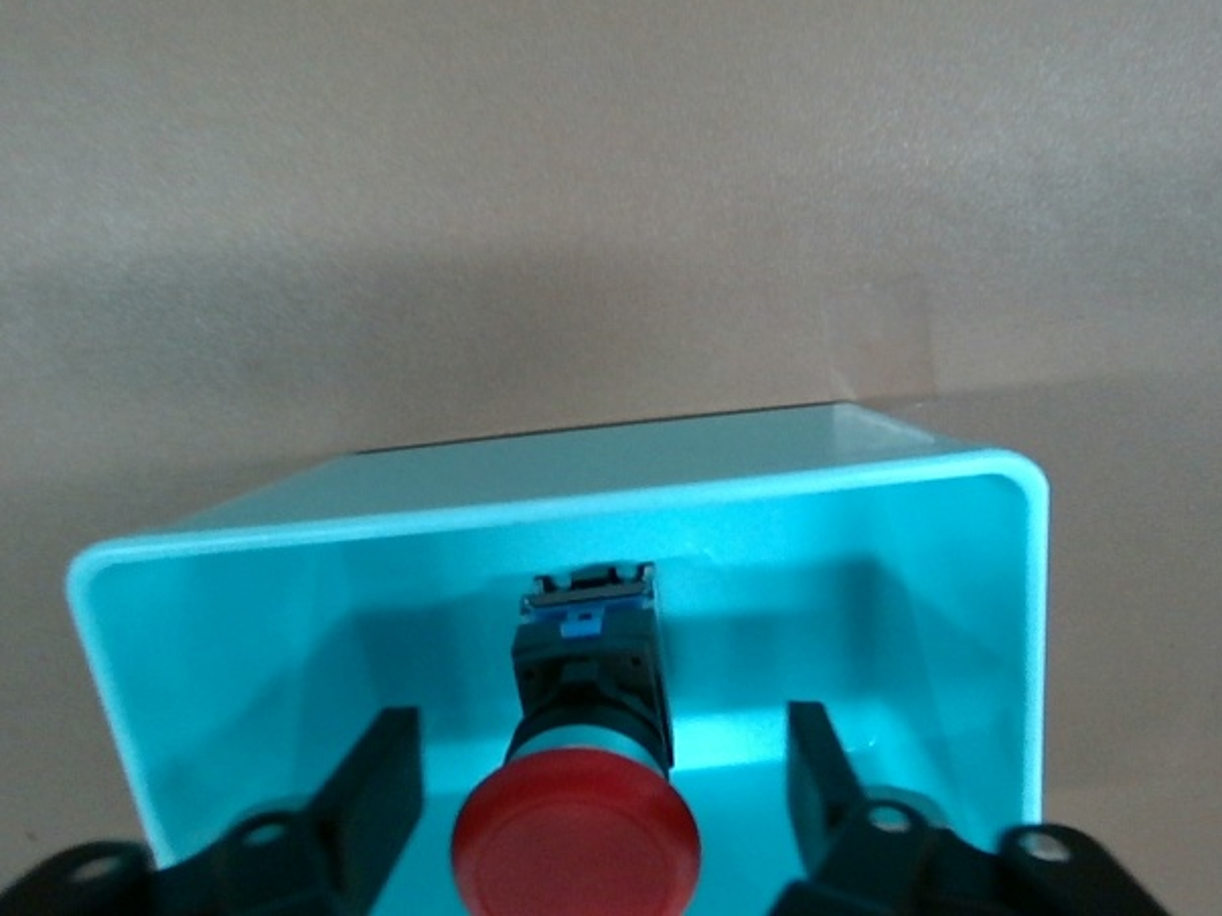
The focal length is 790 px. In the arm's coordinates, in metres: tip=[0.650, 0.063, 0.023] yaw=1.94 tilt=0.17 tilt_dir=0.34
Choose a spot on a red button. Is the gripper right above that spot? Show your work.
Red button: pixel (576, 858)
Spot straight below the gripper: (613, 654)
Offset right in the picture ≈ -0.001 m
Offset up in the picture ≈ 0.014 m (measured in the arm's xy plane; from this camera angle, the point appears below the landing spot)
Picture right, in the arm's axes = (cos(yaw), sin(yaw)) = (cos(1.94), sin(1.94)) = (-0.361, 0.933)
Picture up, in the arm's axes = (-sin(yaw), cos(yaw)) = (-0.933, -0.361)
Move = offset right * picture right + offset up * picture up = -0.001 * (-0.361, 0.933) + 0.014 * (-0.933, -0.361) = (-0.013, -0.006) m
Target = tip + move = (0.650, 0.063) + (-0.013, -0.006) = (0.637, 0.057) m
Length of the move = sqrt((-0.013)^2 + (-0.006)^2) = 0.014 m
Lined up (within 0.02 m)? 0.014 < 0.02, so yes
